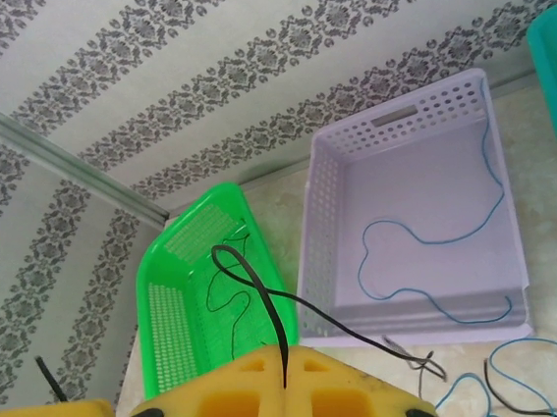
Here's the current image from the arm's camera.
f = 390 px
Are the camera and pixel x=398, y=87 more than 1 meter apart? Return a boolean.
False
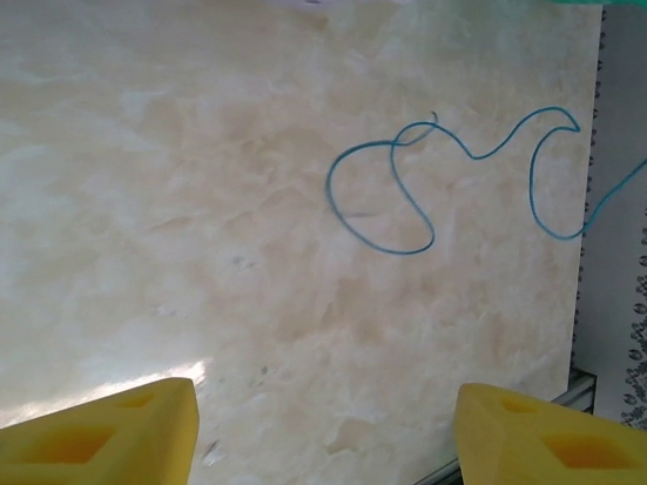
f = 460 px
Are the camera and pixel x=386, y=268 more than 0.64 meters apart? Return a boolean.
False
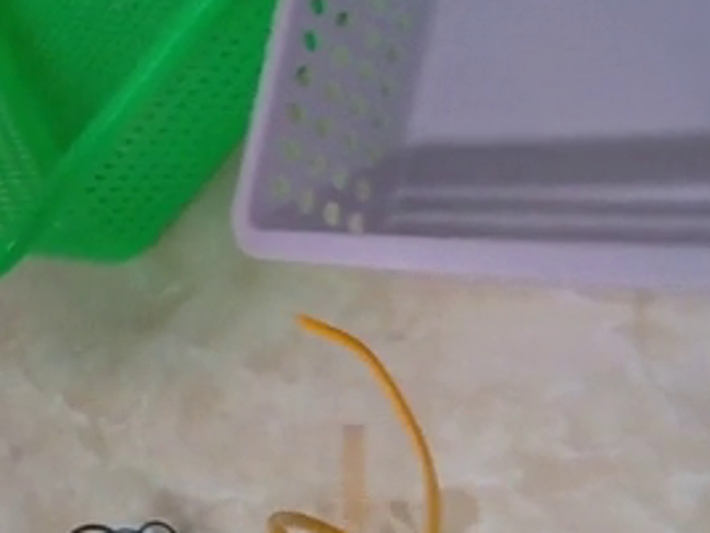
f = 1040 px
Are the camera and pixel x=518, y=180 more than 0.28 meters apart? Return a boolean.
True
